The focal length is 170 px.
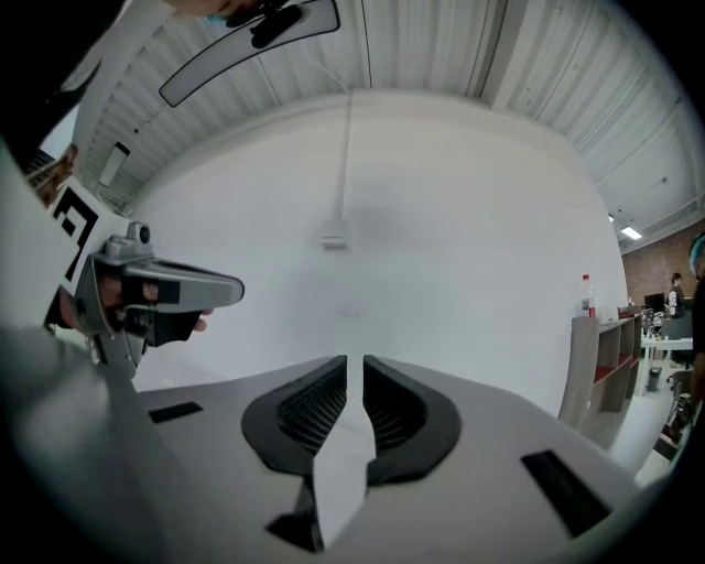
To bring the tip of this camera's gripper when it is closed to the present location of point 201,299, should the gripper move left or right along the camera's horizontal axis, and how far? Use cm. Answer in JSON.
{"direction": "left", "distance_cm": 11.1}

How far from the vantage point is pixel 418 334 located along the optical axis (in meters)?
0.464

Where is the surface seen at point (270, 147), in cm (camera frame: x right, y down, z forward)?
(-45.7, -71.6, 72.3)

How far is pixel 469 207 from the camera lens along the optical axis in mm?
516

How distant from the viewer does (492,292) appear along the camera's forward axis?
452 mm

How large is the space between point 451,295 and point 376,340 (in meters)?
0.269

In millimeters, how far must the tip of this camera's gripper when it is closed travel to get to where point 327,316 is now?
415

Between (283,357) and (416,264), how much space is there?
0.529 m

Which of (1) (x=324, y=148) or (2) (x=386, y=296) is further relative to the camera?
(1) (x=324, y=148)

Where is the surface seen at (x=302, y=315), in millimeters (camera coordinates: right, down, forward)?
(-166, 125, 519)

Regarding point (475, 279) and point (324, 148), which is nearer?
point (475, 279)

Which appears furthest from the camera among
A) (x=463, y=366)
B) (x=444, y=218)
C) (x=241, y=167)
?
(x=241, y=167)

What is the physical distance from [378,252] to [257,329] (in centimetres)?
49.8

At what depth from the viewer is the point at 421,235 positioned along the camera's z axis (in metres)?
0.519

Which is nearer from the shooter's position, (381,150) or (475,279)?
(475,279)

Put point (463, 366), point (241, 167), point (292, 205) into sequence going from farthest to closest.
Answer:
point (241, 167) > point (292, 205) > point (463, 366)

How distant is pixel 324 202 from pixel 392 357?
582mm

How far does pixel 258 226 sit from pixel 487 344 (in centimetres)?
93.5

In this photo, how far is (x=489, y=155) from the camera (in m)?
0.551

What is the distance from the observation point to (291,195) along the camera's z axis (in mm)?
620

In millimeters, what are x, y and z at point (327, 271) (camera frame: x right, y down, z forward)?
(-84, -18, 536)

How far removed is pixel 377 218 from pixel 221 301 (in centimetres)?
52.0

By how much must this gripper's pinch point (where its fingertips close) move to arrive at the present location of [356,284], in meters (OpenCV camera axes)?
(0.015, -0.029, 0.410)

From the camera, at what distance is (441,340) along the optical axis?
450 millimetres

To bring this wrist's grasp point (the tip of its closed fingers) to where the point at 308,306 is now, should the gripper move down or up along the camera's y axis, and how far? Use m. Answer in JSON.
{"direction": "down", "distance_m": 0.042}

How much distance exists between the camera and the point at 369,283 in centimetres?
51.1

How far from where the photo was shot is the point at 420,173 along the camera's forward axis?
22.33 inches
